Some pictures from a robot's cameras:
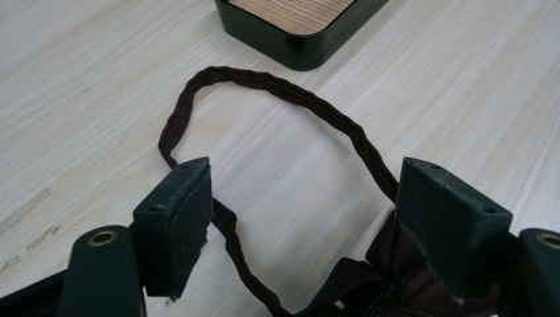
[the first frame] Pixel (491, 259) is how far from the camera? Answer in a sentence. Relative to the camera, pixel (491, 259) sits at a depth of 6.7 centimeters.
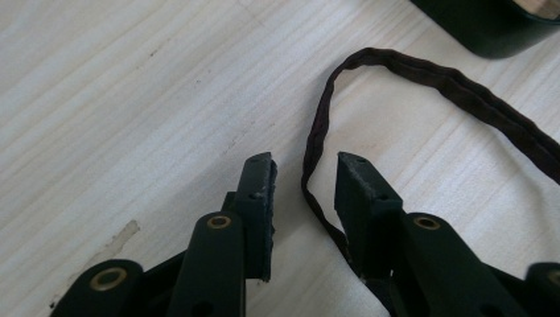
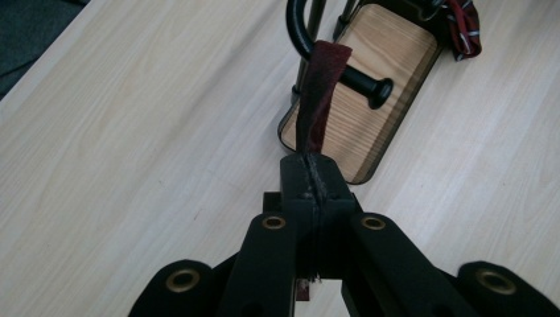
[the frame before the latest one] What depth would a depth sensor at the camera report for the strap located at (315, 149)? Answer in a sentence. The distance between the lens and the strap located at (315, 149) is 12.6 centimeters.
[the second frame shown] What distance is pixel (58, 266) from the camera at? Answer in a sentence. Measured from the camera, pixel (58, 266) is 12.3 centimeters away.
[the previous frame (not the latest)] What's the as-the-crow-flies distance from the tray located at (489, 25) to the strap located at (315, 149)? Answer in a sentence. The Euclidean distance from the tray located at (489, 25) to the strap located at (315, 149) measures 8.7 centimeters.
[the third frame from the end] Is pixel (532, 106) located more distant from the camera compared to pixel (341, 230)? Yes.
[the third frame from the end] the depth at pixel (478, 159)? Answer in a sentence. Relative to the camera, pixel (478, 159) sits at a depth of 16.2 centimeters.
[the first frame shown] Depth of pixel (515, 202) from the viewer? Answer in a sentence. Pixel (515, 202) appears at a camera distance of 14.9 centimeters.
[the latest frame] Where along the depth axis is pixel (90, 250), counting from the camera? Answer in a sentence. Looking through the camera, pixel (90, 250) is about 28.0 centimeters away.
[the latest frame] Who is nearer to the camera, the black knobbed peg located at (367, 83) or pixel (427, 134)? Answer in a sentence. From the camera's viewpoint, the closer of the black knobbed peg located at (367, 83) and pixel (427, 134) is the black knobbed peg located at (367, 83).
